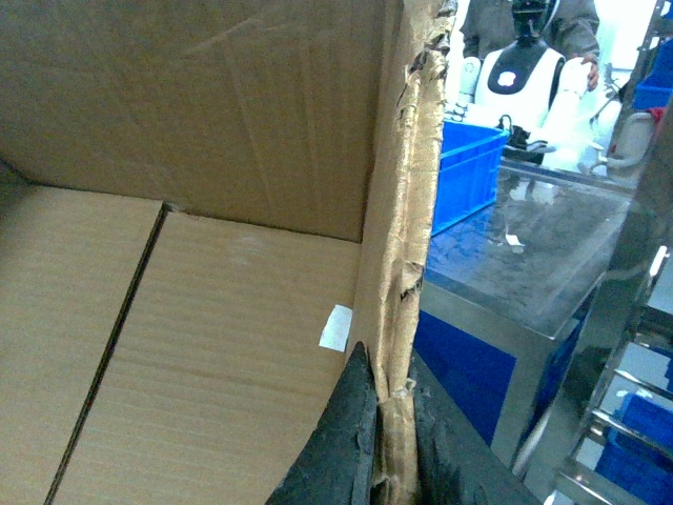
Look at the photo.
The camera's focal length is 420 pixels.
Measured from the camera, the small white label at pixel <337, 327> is 28.5 cm away.
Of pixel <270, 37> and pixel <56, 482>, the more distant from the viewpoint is pixel <56, 482>.
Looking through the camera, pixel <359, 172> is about 24.2 cm away.
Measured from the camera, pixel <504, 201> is 101.4 cm away.
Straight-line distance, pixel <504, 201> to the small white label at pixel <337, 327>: 84.9 cm.
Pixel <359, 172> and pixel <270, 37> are 8.6 cm apart.
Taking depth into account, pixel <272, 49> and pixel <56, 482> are 26.5 cm apart.
